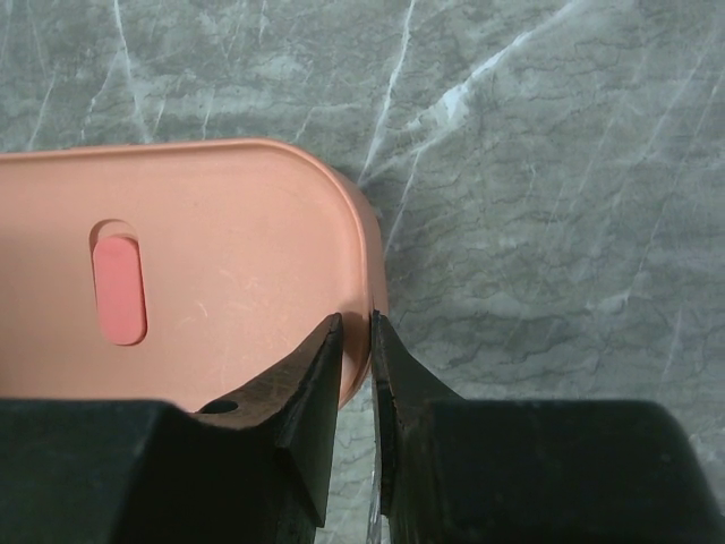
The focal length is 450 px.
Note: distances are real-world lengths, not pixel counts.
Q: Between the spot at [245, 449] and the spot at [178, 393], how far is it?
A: They're about 13.1 cm apart.
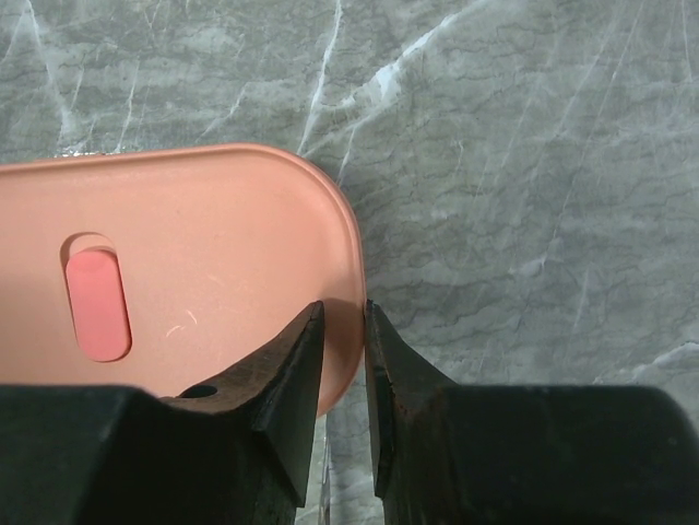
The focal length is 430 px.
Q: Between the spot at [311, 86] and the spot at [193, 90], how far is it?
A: They're about 5.1 cm apart.
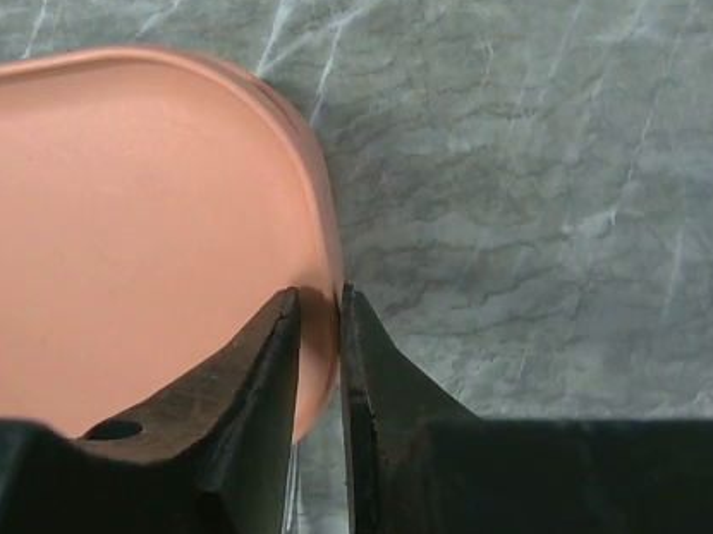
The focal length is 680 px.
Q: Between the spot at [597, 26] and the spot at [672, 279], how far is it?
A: They're about 8.1 cm apart.
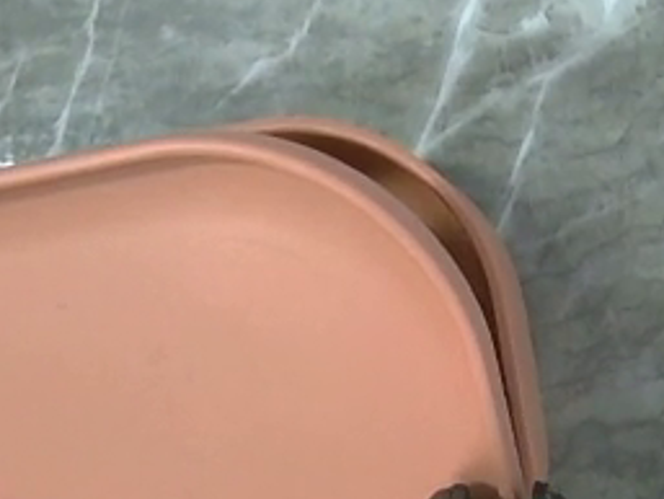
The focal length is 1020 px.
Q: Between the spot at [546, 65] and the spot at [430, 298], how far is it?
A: They're about 8.7 cm apart.
